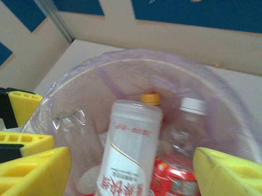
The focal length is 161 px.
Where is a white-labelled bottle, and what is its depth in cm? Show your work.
Location: (131, 143)
Edges: (105, 146), (155, 156)
Size in the image = √((155 − 105)² + (156 − 146)²) = 51 px
Physical size ≈ 6.2 cm
Distance = focal length × physical size / size in the image = 161 × 6.2 / 51 = 19.6 cm
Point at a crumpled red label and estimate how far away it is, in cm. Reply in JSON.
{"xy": [174, 181], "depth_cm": 18.1}
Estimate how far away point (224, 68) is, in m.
0.527
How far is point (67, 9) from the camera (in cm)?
64.3
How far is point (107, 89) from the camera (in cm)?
26.1
